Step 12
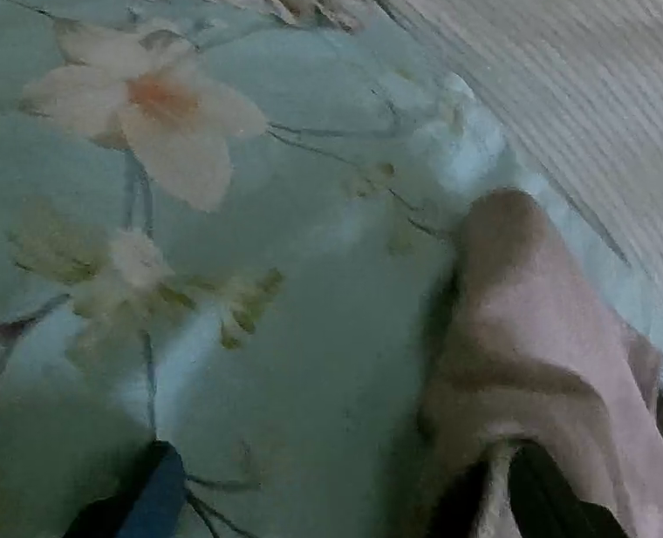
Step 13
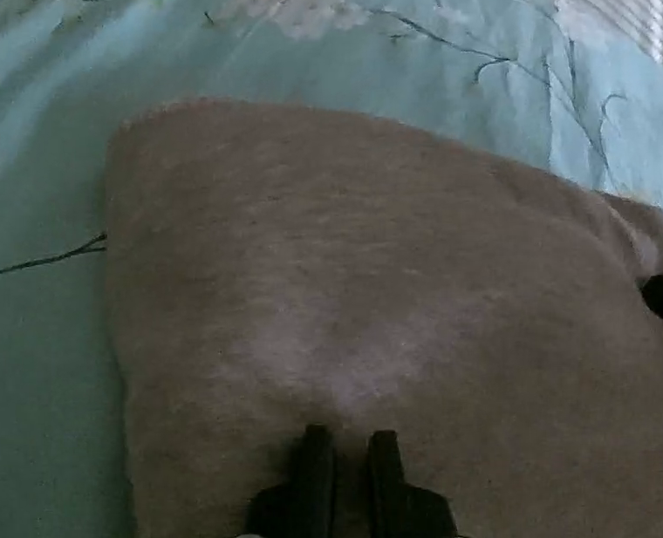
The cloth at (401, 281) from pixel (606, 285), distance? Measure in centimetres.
7.9

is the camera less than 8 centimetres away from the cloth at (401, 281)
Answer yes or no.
No.

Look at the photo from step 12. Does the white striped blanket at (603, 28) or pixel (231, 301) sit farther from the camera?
white striped blanket at (603, 28)

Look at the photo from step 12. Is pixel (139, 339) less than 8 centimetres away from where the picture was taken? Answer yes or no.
No.

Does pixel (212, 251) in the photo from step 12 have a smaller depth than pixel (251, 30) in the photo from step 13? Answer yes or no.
Yes.

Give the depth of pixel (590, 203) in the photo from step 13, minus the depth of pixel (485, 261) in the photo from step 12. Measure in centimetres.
-4.2

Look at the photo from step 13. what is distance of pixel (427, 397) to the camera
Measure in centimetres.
12.3

